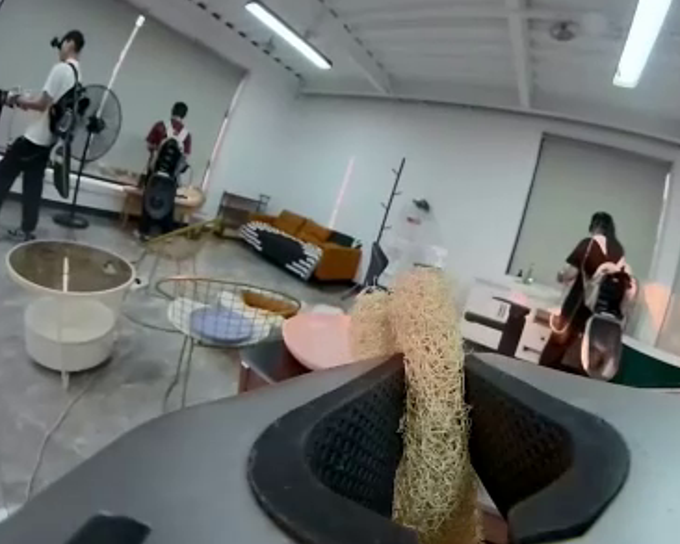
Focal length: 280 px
depth at the spot at x=274, y=84 (feet) ... 13
depth at the spot at x=563, y=188 (feet) ... 8
depth at the spot at x=513, y=143 (feet) ... 8
depth at the spot at x=327, y=49 (feet) ... 10
